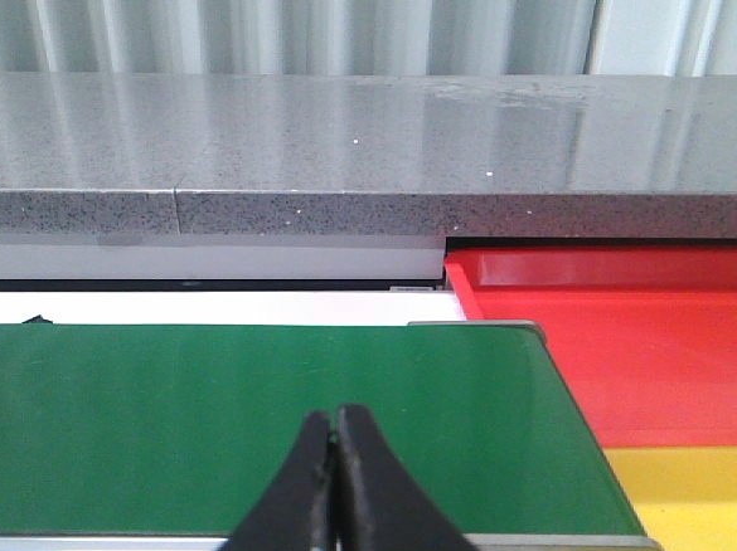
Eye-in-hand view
Q: Check the distance from my fingertips to the yellow tray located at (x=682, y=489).
A: around 11.5 inches
